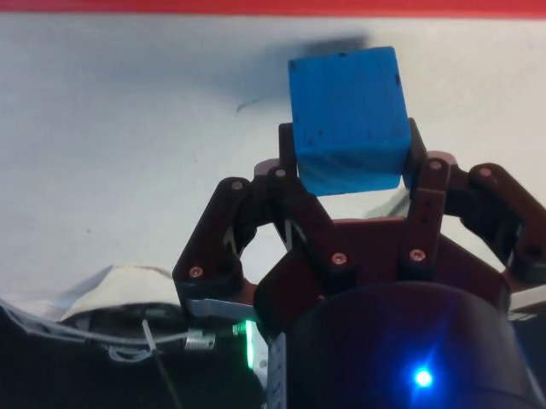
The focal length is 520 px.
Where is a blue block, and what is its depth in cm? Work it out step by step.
Location: (350, 117)
Edge pixels: (340, 54), (359, 191)
Size in pixels = √((359 − 340)² + (191 − 54)²) = 138 px
Actual size ≈ 6.2 cm
Depth = focal length × actual size / size in pixels = 520 × 6.2 / 138 = 23.4 cm
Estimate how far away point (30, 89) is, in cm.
27.8
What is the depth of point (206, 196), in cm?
40.0
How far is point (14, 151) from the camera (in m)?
0.329
